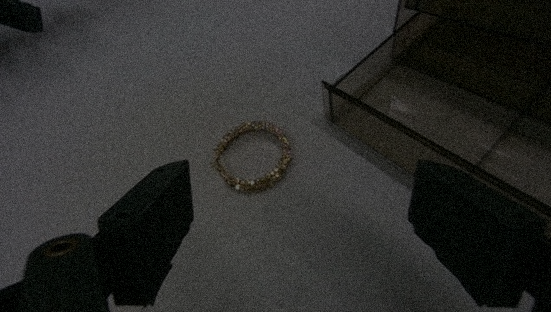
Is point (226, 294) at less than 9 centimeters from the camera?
no

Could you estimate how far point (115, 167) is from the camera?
~18.2 centimeters

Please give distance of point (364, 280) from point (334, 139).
~7.6 centimeters

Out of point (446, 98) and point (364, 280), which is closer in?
point (364, 280)

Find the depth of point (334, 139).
~16.3 centimeters

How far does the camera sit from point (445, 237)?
~7.9 centimeters

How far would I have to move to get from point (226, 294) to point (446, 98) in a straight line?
~15.8 centimeters

